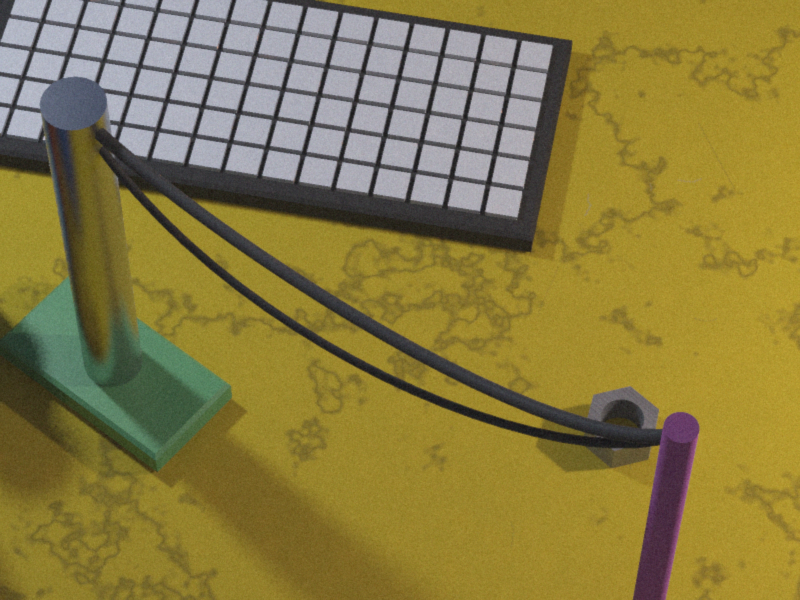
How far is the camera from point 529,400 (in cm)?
103.3

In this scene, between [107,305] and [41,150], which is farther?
[41,150]

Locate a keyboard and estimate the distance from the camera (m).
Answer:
[304, 107], 1.379 m

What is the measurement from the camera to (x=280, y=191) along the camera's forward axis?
135.4 centimetres

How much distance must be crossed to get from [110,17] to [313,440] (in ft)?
0.89

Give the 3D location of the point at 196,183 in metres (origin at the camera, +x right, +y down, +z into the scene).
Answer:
(-0.103, -0.059, 1.357)

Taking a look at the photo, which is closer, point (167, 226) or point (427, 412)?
point (167, 226)

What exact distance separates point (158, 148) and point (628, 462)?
11.40 inches

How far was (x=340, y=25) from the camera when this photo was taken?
1.41m

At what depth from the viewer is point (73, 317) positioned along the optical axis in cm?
131.0

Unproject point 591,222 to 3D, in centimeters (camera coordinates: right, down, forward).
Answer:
(9.7, -3.9, 136.2)

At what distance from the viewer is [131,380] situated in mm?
1291

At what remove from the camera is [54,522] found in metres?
1.27

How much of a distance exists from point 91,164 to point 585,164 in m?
0.33

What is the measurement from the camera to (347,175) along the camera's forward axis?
1356 millimetres

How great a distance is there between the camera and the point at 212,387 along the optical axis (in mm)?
1289

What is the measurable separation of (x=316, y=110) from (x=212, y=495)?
223 millimetres

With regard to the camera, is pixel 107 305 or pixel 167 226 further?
pixel 107 305
